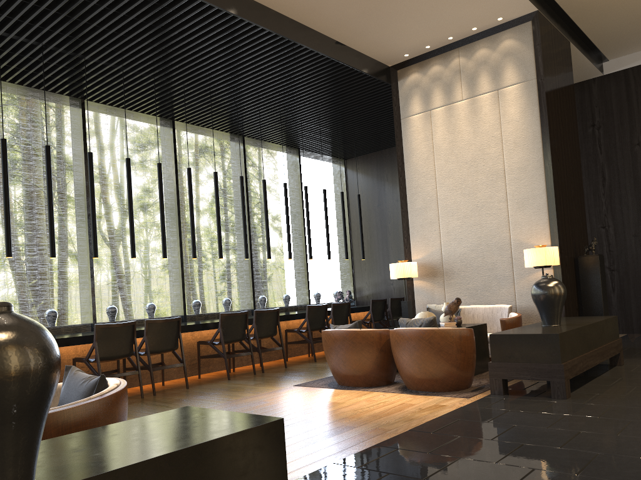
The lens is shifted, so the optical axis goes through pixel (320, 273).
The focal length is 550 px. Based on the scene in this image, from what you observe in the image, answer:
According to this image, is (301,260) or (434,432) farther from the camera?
(301,260)

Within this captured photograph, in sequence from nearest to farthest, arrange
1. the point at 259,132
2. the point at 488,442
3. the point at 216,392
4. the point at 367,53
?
the point at 488,442 < the point at 216,392 < the point at 367,53 < the point at 259,132

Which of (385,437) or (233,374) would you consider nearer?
(385,437)

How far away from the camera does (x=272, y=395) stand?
5.46 m

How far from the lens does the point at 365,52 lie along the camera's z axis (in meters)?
7.47

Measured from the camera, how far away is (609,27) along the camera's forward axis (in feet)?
25.3

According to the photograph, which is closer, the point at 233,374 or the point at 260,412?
the point at 260,412

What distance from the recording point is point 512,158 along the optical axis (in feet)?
22.6

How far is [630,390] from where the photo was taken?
177 inches

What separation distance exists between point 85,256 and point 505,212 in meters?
5.66

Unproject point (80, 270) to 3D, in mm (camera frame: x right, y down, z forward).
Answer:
(-3401, -26, 7850)

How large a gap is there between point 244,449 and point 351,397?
3.33m

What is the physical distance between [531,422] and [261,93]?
605 centimetres

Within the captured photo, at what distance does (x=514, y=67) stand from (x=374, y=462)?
562 centimetres

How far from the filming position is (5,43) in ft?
21.3

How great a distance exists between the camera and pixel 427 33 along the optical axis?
7.04 meters

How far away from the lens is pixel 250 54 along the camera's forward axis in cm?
678

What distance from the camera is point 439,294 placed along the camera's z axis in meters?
7.57

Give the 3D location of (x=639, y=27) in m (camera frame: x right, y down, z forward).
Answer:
(4.47, -3.44, 7.76)

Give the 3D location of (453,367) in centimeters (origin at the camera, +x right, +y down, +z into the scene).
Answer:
(118, 84, 491)

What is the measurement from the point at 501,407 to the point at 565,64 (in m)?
5.25

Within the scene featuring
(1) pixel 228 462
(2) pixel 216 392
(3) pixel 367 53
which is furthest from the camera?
(3) pixel 367 53

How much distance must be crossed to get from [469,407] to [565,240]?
337 cm
